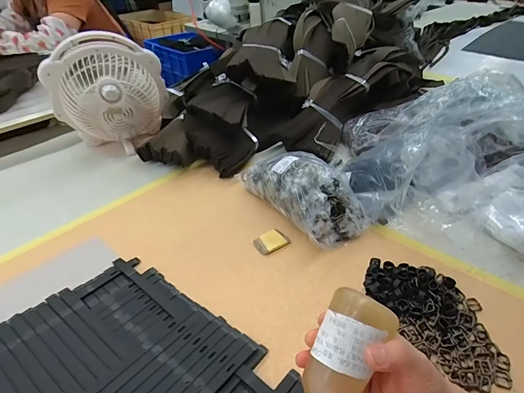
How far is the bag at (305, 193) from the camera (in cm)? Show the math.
Edge pixels: (264, 160), (360, 234)
Actual size ~ 24.0 cm
Size in pixels = sqrt((360 - 264)**2 + (234 - 160)**2) = 121 px
Focal length ~ 340 px
Distance = focal length * actual size / size in pixels = 340 * 24.0 / 121 = 67.4 cm
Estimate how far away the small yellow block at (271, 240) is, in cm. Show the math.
Edge pixels: (256, 249), (285, 235)
Actual size ~ 5.8 cm
Size in pixels = sqrt((285 - 256)**2 + (249 - 235)**2) = 32 px
Distance = focal length * actual size / size in pixels = 340 * 5.8 / 32 = 61.6 cm
